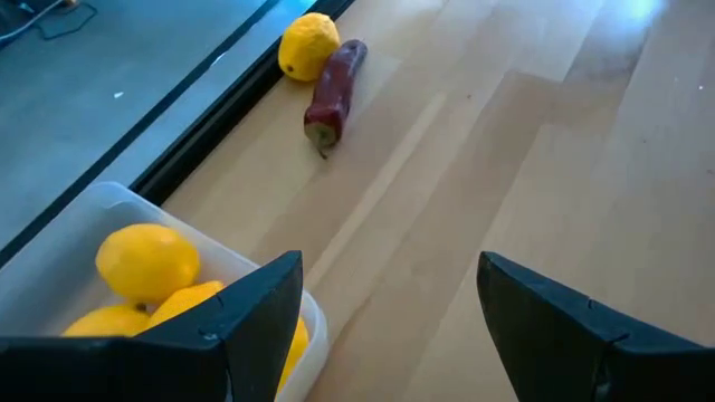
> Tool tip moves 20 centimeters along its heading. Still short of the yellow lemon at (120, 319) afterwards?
No
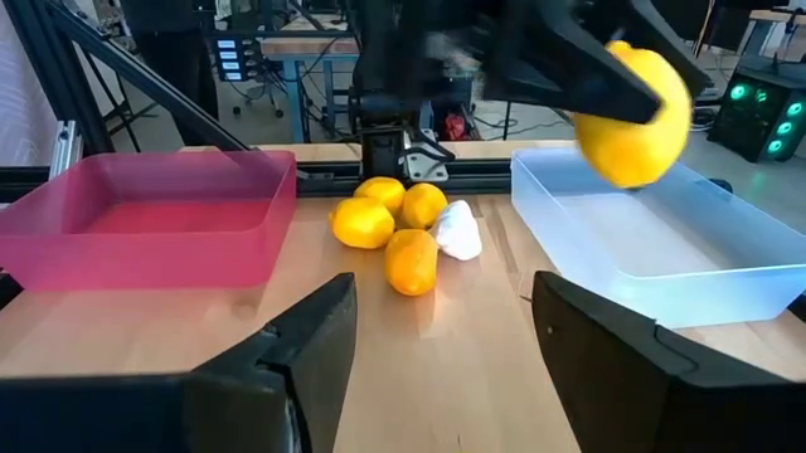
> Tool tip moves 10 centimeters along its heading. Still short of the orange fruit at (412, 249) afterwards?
Yes
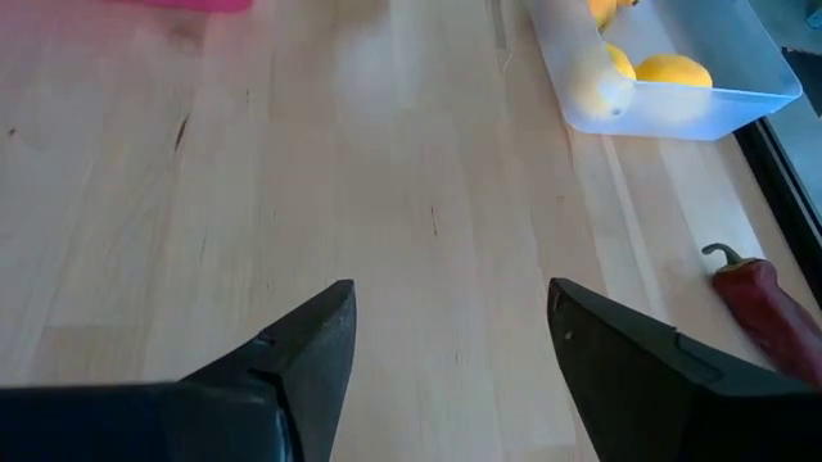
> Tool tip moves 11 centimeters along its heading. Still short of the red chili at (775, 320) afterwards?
Yes
